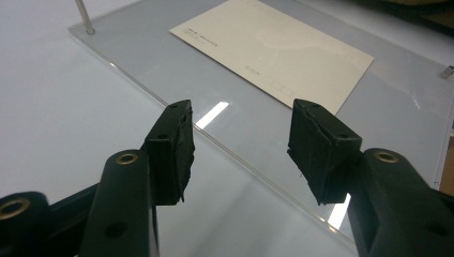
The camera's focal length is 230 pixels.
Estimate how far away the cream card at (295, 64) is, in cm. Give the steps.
Real size ~ 18.7 cm
Endpoints: (196, 16), (350, 91)
Size in pixels = sqrt((350 - 196)**2 + (91 - 16)**2) = 171 px
Distance from the camera = focal length * real size / size in pixels = 230 * 18.7 / 171 = 25.2 cm
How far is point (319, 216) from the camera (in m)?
0.147
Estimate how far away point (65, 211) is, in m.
0.062
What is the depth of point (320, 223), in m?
0.145
